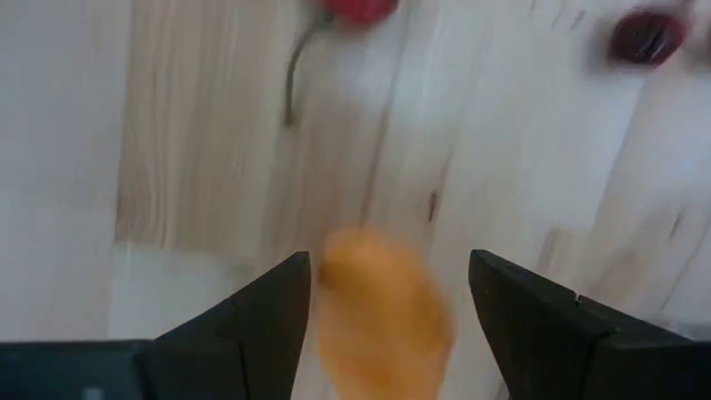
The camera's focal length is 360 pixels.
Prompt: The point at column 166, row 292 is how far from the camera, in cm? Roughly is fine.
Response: 12

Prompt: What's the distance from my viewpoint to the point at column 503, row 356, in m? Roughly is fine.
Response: 0.09

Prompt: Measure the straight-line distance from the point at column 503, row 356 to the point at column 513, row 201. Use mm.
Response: 70

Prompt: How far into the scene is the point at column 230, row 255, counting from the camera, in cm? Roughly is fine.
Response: 12

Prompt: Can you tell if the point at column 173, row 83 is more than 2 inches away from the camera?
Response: Yep

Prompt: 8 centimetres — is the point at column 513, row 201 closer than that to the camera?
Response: Nope

